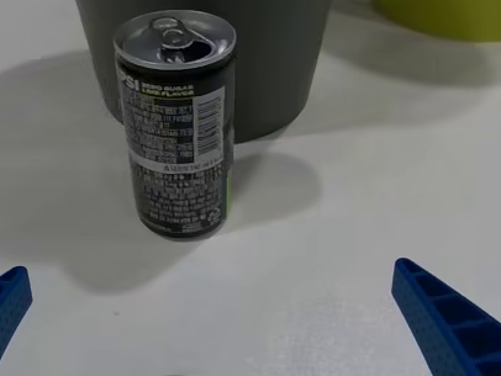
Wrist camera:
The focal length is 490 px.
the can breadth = 1.9 in.
